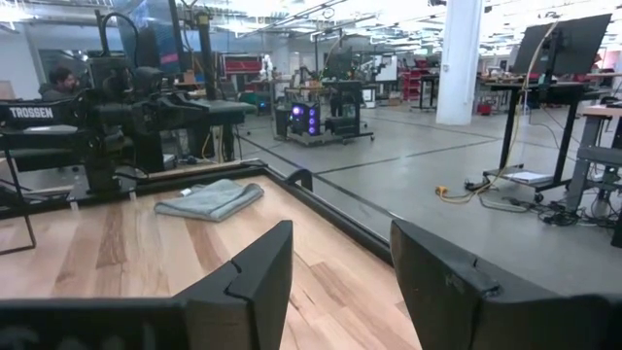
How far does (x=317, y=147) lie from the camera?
4.755 meters

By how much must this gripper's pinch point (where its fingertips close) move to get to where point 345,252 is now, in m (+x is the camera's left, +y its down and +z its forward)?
(-0.039, 0.094, 0.358)

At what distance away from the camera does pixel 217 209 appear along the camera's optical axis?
587 mm

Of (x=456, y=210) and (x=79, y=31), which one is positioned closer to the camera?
(x=456, y=210)

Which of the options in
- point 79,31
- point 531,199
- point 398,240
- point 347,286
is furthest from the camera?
point 79,31

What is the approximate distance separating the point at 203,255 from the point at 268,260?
1.420 feet

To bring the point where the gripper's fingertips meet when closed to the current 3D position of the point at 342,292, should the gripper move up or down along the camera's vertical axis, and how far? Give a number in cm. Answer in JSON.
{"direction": "down", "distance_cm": 12.2}

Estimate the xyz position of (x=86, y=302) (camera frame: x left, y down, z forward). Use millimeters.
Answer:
(26, 14, 35)

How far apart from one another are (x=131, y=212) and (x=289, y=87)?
184.18 inches

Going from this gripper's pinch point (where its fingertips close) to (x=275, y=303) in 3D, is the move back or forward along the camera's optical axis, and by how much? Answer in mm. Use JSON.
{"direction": "back", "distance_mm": 30}

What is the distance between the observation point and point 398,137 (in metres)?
5.135

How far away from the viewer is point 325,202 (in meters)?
0.608

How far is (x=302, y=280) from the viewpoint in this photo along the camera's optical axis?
1.333 ft

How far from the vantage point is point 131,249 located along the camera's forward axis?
48.7 cm

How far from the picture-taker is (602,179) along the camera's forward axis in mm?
2401

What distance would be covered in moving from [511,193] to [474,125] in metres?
2.920

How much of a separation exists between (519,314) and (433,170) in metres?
3.803

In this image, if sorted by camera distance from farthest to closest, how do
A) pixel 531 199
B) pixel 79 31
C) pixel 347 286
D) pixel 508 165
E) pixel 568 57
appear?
pixel 79 31 → pixel 508 165 → pixel 531 199 → pixel 568 57 → pixel 347 286

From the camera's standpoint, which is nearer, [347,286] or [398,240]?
[398,240]

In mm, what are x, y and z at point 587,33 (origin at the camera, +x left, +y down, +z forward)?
(-2100, -1091, 2384)

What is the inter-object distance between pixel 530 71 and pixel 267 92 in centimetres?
386.9

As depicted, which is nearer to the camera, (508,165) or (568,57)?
(568,57)

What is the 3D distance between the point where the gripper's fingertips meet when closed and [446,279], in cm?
4.4

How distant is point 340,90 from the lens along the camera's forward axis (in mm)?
4778

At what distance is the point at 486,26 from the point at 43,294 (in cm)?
639.3

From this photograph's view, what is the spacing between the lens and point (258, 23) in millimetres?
5148

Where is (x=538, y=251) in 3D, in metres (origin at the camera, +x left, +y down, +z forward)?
(-1.438, 0.475, 1.980)
